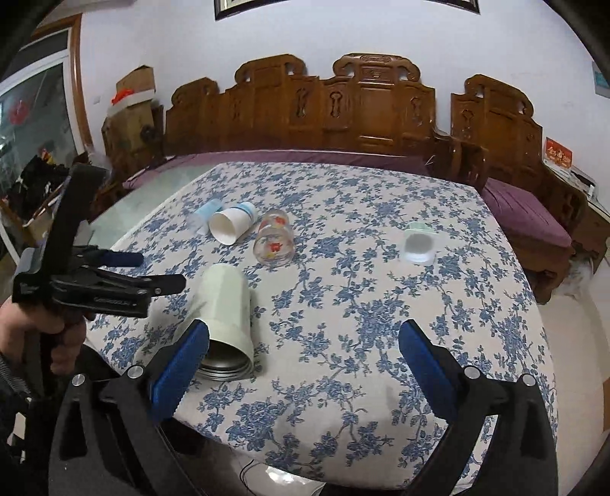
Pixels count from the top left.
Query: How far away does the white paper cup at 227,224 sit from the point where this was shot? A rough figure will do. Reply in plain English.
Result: The white paper cup at 227,224 is at a depth of 426 mm.
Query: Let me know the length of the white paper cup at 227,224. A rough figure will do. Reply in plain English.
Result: Measured along its longest side, the white paper cup at 227,224 is about 101 mm.
